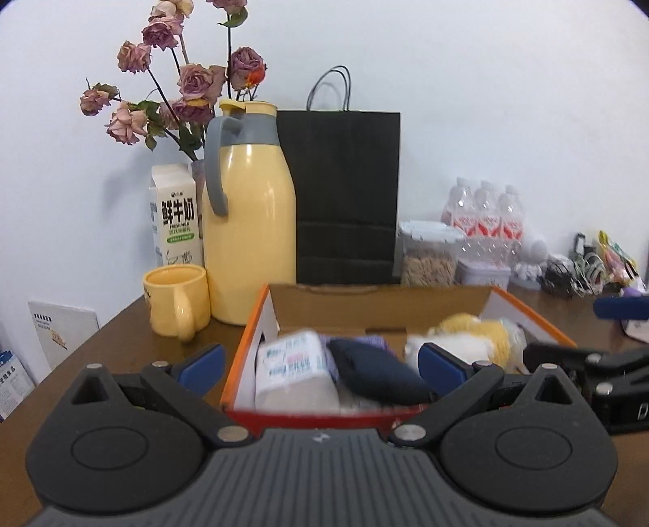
What's the distance to the point at (413, 170) from the camera position?
About 59.8 cm.
Range to the point at (224, 27)?
Maybe 50.1 cm.
Out of the point at (102, 226) and the point at (196, 302), which one is the farther away?
the point at (102, 226)
The point at (470, 335) — depth?
That's 26.6 cm.
How far is the point at (102, 226) to the point at (537, 438)?
Close to 89.3 cm.
